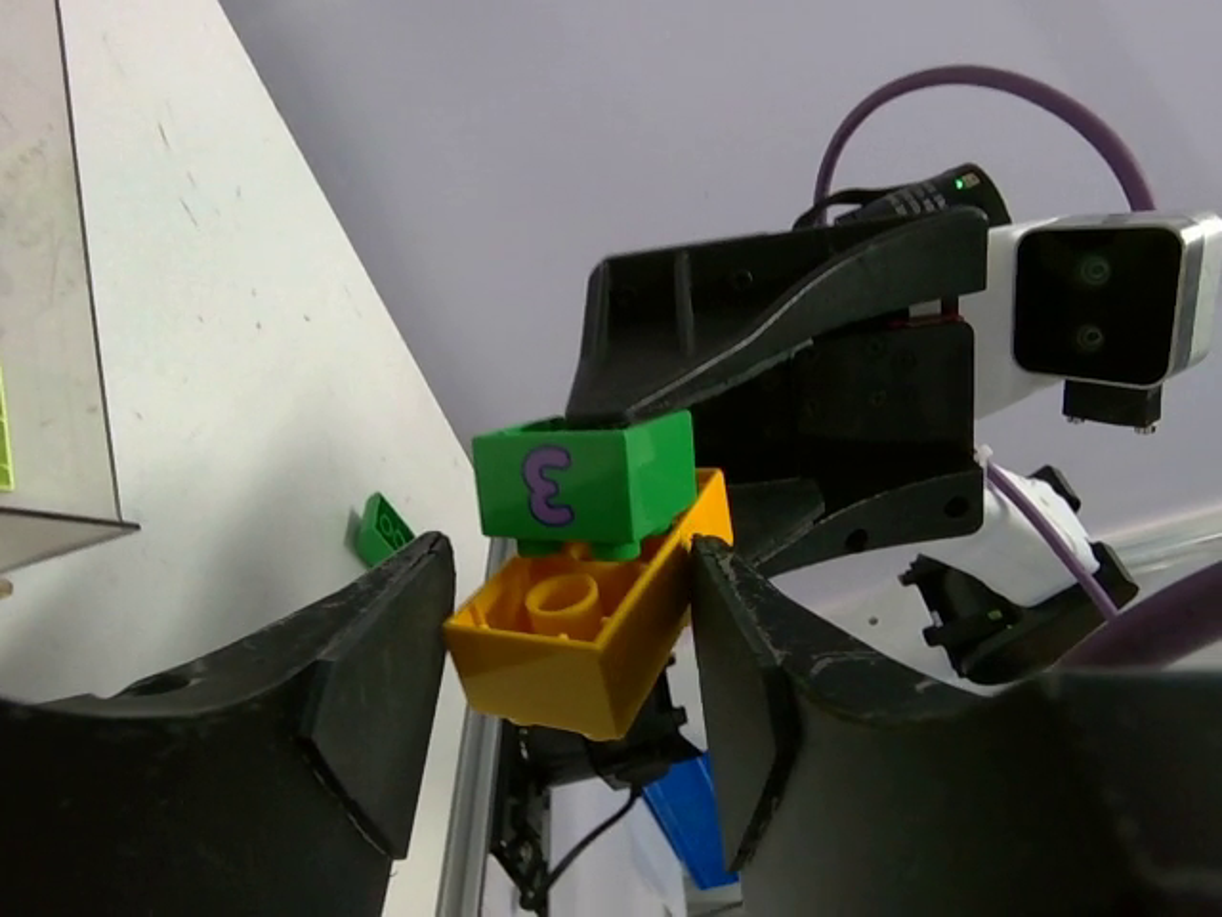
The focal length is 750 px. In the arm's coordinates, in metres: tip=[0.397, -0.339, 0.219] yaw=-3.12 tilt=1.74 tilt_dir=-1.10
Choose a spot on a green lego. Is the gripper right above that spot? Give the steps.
Green lego: at (554, 486)
Where the gripper would land: (569, 550)
Error right in the picture ≈ -0.018 m
Error up in the picture ≈ -0.010 m (measured parallel to the ground, though from here the point appears above the landing spot)
Picture right, in the arm's axes = (cos(yaw), sin(yaw)) = (cos(-3.12), sin(-3.12)) = (-1.000, -0.022)
Picture up, in the arm's axes = (-sin(yaw), cos(yaw)) = (0.022, -1.000)
Move = error right · picture right + error up · picture up = -0.018 · (-1.000, -0.022) + (-0.010) · (0.022, -1.000) = (0.018, 0.010) m
New position = tip + move = (0.397, -0.339) + (0.018, 0.010) = (0.415, -0.329) m
Length of the move = √(0.018² + 0.010²) = 0.021 m
Lined up (within 0.02 m)? 0.021 ≥ 0.02, so no
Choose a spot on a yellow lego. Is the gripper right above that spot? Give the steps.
Yellow lego: at (562, 644)
Where the gripper would land: (569, 550)
Error right in the picture ≈ -0.001 m
Error up in the picture ≈ -0.032 m
Picture right, in the arm's axes = (cos(yaw), sin(yaw)) = (cos(-3.12), sin(-3.12)) = (-1.000, -0.022)
Picture up, in the arm's axes = (-sin(yaw), cos(yaw)) = (0.022, -1.000)
Move = error right · picture right + error up · picture up = -0.001 · (-1.000, -0.022) + (-0.032) · (0.022, -1.000) = (0.000, 0.032) m
New position = tip + move = (0.397, -0.339) + (0.000, 0.032) = (0.397, -0.307) m
Length of the move = √(0.000² + 0.032²) = 0.032 m
Lined up (within 0.02 m)? 0.032 ≥ 0.02, so no
